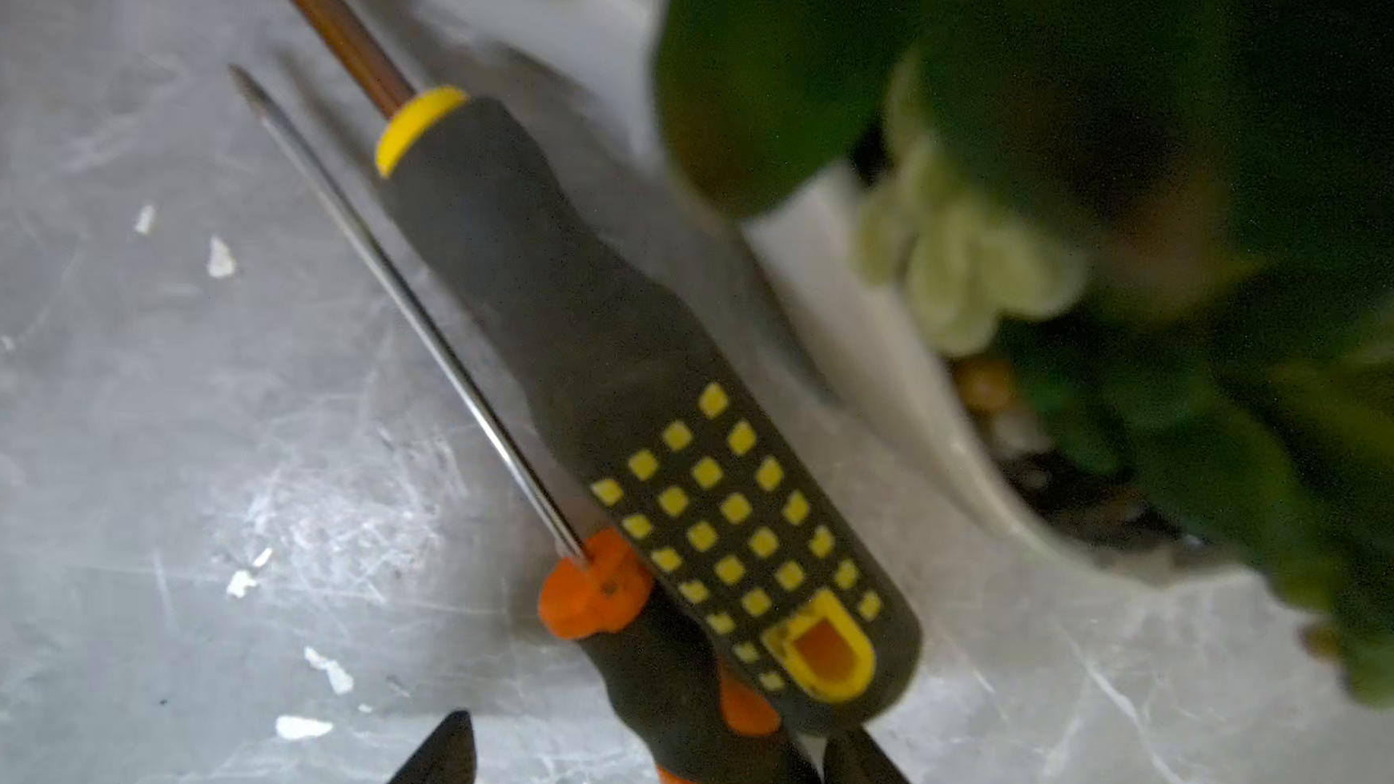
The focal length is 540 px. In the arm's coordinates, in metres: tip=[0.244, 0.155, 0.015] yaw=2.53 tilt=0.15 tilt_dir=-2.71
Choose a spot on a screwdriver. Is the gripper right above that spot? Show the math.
Screwdriver: pixel (740, 781)
Where the gripper would land: (632, 736)
Gap right in the picture: about 0.015 m
Gap up in the picture: about 0.002 m
Picture right, in the arm's axes = (cos(yaw), sin(yaw)) = (cos(2.53), sin(2.53)) = (-0.819, 0.574)
Picture up, in the arm's axes = (-sin(yaw), cos(yaw)) = (-0.574, -0.819)
Move = gap right * picture right + gap up * picture up = 0.015 * (-0.819, 0.574) + 0.002 * (-0.574, -0.819) = (-0.013, 0.007) m
Target = tip + move = (0.244, 0.155) + (-0.013, 0.007) = (0.231, 0.162) m
Distance to move = sqrt((-0.013)^2 + 0.007^2) = 0.015 m
Lined up (within 0.02 m)? 0.015 < 0.02, so yes
